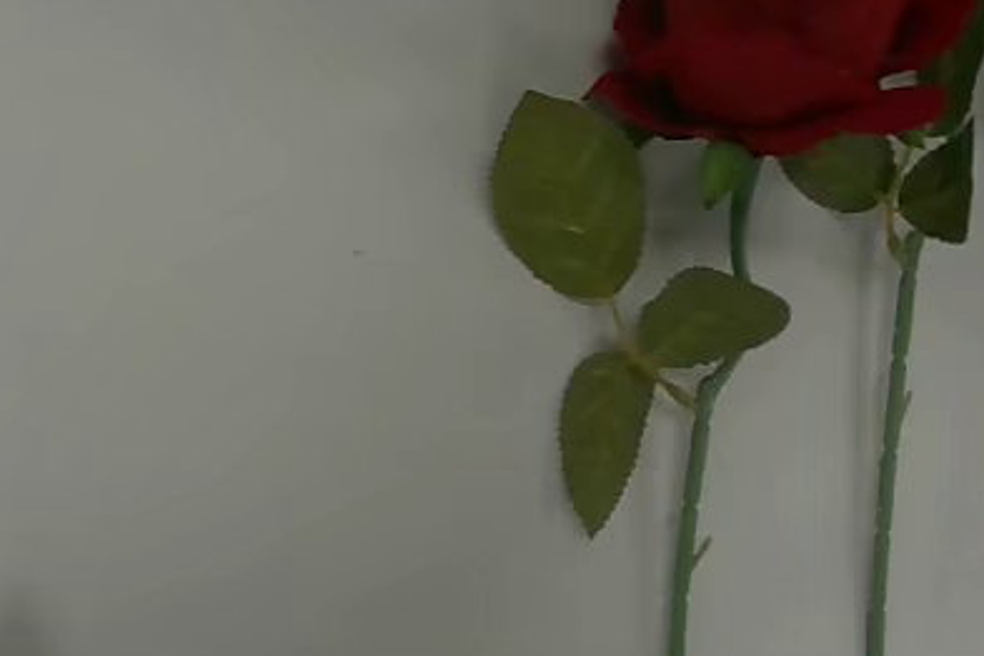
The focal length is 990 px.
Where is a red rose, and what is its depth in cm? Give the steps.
Position in the image: (789, 18)
Endpoints: (620, 10), (965, 24)
Size in the image = sqrt((965 - 620)^2 + (24 - 10)^2) = 345 px
Real size: about 8.6 cm
Depth = focal length * real size / size in the image = 990 * 8.6 / 345 = 24.7 cm
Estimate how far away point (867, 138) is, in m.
0.31
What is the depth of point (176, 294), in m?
0.26
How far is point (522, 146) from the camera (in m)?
0.26
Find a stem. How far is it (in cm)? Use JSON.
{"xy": [687, 557], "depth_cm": 32.5}
